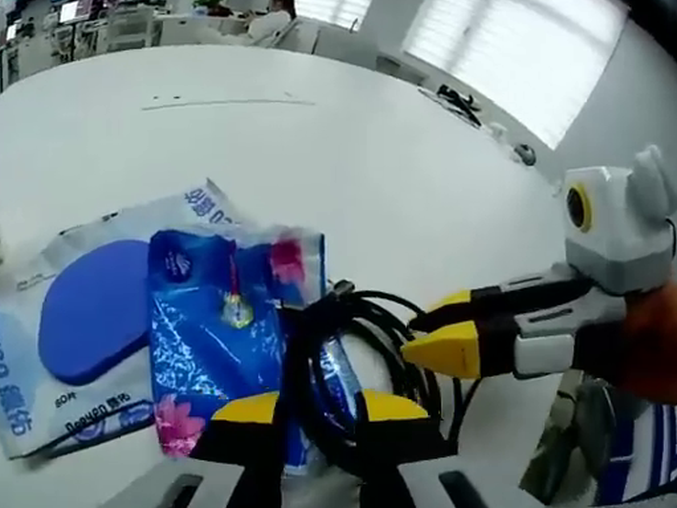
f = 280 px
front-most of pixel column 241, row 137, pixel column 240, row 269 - pixel column 240, row 269
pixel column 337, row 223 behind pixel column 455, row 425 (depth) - 94 millimetres
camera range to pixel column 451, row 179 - 443 millimetres
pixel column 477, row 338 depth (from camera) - 121 millimetres
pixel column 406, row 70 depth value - 2004 millimetres
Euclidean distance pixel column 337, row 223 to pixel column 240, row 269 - 121 millimetres
